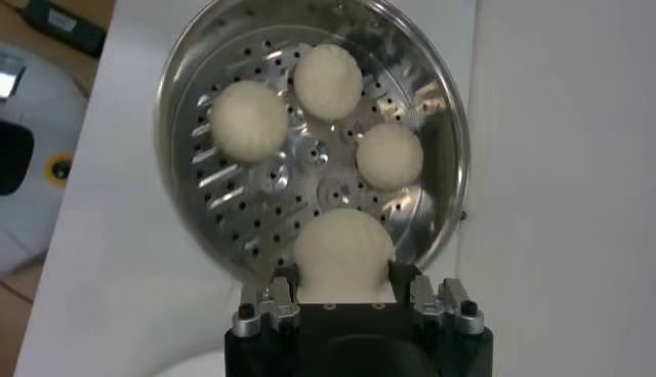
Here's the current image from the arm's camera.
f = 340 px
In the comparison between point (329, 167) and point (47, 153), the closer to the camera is point (329, 167).
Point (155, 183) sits 45 centimetres from the camera.
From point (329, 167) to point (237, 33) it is 16 centimetres.
